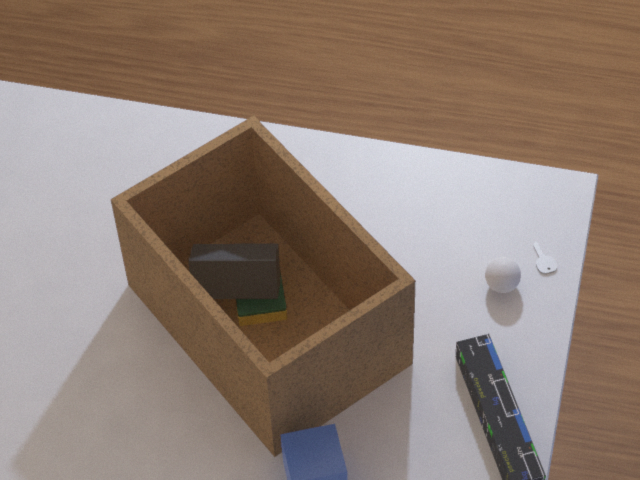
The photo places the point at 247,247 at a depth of 2.0 m.
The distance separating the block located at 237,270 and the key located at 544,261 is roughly 0.4 m.
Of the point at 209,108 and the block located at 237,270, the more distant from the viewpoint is the point at 209,108.
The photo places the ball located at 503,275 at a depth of 2.0 m.
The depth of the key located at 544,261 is 2.0 m.
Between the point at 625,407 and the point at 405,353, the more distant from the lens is the point at 625,407.
